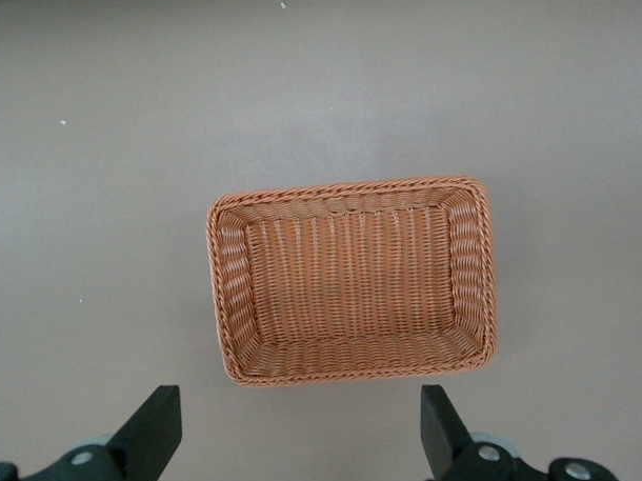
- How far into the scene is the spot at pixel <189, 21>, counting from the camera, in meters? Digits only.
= 0.534
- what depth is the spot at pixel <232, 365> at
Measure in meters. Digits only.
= 0.513
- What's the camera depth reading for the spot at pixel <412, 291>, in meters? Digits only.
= 0.558
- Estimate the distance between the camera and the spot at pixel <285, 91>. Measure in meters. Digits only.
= 0.540
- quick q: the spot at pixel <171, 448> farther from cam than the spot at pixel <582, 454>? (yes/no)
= No
